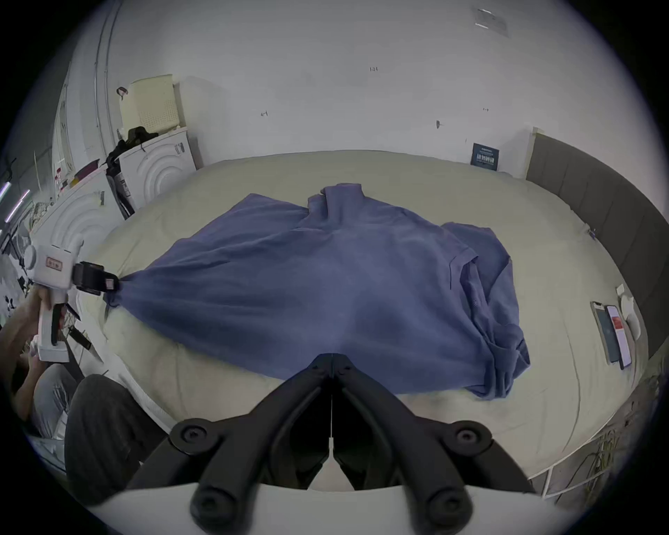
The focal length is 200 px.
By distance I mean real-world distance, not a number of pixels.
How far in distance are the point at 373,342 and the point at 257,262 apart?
18.3 cm

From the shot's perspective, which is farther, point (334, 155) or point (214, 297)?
point (334, 155)

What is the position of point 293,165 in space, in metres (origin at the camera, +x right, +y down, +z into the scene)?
(-0.160, -0.400, 0.701)

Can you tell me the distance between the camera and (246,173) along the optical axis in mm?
702

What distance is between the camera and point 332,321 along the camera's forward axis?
0.20 meters

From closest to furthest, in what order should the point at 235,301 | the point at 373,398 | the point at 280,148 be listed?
the point at 373,398
the point at 235,301
the point at 280,148

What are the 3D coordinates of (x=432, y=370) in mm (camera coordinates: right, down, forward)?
(93, 98, 159)

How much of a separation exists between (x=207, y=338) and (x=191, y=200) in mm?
594

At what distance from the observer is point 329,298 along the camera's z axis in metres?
0.22

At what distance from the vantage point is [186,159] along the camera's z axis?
97.7 centimetres

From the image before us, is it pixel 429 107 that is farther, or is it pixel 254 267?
pixel 429 107

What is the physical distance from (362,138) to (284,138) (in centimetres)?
46.1

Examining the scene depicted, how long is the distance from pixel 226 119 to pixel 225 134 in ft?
0.36

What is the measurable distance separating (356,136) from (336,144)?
12.6 centimetres

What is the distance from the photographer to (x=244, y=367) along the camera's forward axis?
172mm

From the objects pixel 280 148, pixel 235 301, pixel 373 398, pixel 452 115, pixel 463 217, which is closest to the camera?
pixel 373 398

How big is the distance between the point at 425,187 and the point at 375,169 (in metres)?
0.21

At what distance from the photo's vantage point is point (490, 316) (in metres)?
0.19

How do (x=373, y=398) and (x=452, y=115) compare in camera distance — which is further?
(x=452, y=115)

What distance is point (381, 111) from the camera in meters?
0.80

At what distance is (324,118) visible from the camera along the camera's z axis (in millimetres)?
887

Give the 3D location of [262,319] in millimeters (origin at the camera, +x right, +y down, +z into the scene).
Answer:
(-79, 56, 202)

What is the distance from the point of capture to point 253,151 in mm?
1085
